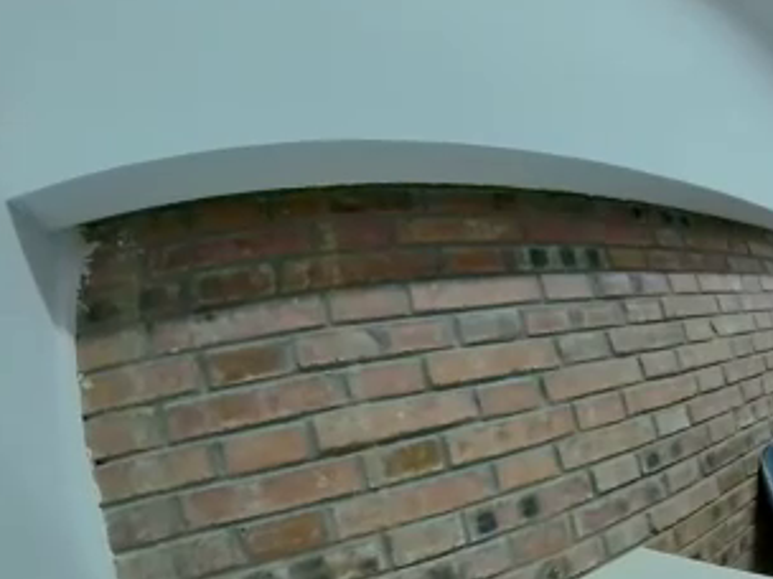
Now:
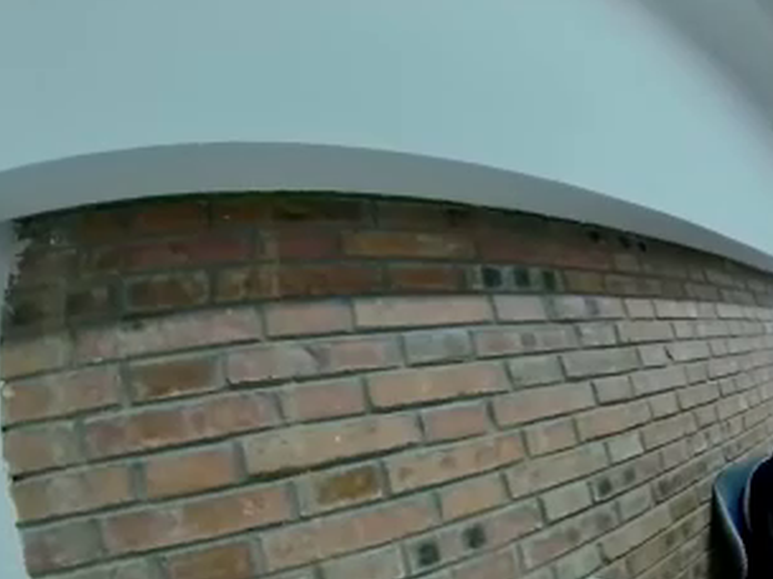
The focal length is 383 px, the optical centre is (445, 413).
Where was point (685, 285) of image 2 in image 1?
[728, 259]
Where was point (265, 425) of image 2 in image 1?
[334, 404]
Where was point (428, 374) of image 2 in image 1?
[482, 352]
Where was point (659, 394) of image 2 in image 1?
[705, 368]
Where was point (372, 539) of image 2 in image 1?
[434, 508]
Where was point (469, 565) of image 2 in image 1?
[524, 533]
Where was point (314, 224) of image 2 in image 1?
[367, 215]
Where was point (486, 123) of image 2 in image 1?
[527, 109]
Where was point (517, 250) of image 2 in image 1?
[562, 230]
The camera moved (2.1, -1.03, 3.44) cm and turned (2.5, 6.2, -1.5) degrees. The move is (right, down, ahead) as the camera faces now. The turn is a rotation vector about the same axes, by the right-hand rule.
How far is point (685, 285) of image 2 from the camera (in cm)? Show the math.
Same point in image 1: (728, 259)
Lens distortion: too large to triangulate
Estimated depth ≈ 95.8 cm
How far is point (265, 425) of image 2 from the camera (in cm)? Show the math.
Same point in image 1: (334, 404)
Lens distortion: too large to triangulate
Estimated depth ≈ 45.8 cm
